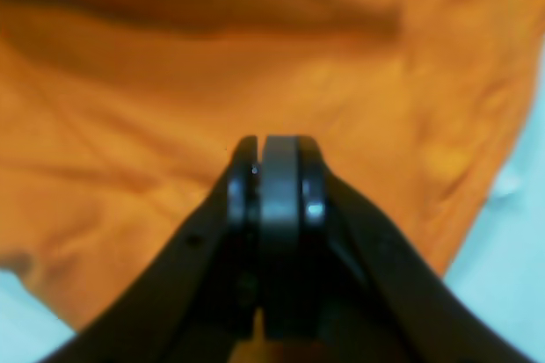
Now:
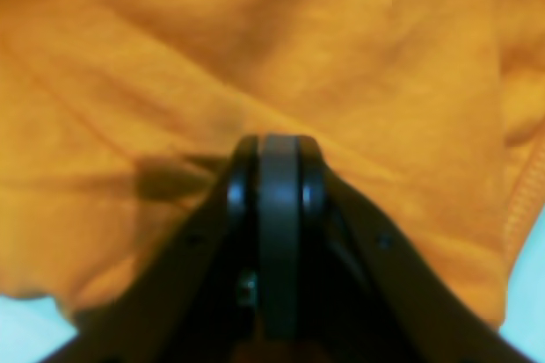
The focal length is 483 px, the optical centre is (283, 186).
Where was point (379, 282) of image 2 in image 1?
on the gripper
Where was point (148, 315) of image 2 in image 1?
on the gripper
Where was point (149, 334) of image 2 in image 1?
on the gripper
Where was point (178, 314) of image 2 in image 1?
on the gripper
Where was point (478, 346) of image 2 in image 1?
on the gripper
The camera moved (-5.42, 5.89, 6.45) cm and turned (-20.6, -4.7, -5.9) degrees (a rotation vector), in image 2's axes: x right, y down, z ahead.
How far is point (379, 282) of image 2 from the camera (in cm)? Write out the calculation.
Same point in image 1: it moves with the camera, so can't triangulate
Estimated depth: about 7.3 cm
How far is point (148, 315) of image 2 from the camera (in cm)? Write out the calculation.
Same point in image 1: it moves with the camera, so can't triangulate
Estimated depth: about 6.7 cm
